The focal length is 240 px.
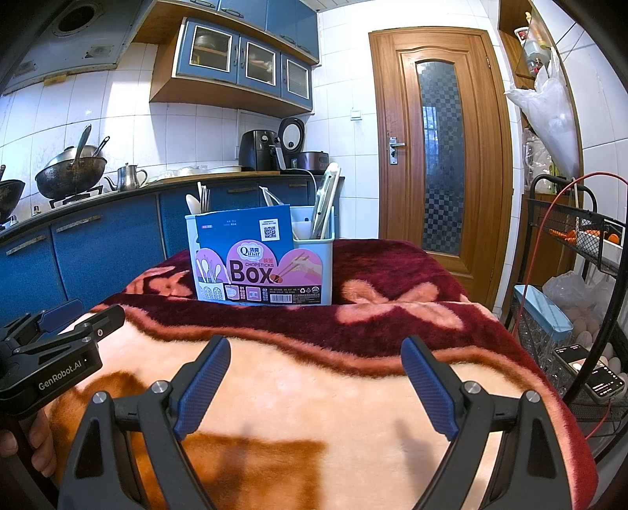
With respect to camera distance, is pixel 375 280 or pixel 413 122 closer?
pixel 375 280

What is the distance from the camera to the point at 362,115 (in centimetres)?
134.1

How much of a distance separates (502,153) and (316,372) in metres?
1.541

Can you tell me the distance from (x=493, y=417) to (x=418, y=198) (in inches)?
58.80

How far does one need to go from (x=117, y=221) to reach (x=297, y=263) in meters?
0.629

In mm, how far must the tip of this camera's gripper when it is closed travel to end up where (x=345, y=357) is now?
76

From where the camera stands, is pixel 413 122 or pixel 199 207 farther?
pixel 413 122

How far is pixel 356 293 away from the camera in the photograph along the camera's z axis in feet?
1.088

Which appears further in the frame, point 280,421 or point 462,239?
point 462,239

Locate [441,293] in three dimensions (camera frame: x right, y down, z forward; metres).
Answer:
(0.183, 0.030, 0.312)

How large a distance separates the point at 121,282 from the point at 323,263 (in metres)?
0.668

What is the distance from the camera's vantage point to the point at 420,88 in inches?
41.61

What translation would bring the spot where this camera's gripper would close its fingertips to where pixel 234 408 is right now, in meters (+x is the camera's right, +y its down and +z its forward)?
(-0.056, 0.058, 0.012)

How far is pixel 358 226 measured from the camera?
163.6 cm

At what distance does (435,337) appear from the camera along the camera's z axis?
0.206 metres

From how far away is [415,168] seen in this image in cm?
127.5

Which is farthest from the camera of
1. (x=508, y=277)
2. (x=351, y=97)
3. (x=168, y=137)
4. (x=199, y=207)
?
(x=351, y=97)

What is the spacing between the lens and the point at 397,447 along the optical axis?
0.107 m

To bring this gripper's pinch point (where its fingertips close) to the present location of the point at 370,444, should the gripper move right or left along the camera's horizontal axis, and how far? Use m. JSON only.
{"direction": "right", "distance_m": 0.032}

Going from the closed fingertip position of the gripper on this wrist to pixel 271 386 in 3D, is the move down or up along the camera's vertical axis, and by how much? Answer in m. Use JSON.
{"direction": "down", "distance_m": 0.048}

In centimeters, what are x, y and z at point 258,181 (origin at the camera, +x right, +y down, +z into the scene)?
(-24.3, -40.0, 98.0)

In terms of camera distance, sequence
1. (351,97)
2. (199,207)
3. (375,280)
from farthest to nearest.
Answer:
(351,97) > (375,280) > (199,207)

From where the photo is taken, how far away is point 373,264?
41.0 cm

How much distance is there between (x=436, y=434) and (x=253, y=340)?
0.573 feet

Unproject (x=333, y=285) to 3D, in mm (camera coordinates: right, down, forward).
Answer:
(27, 18, 347)

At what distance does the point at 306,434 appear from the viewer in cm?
12.3

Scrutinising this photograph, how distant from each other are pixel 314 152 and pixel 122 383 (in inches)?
59.87
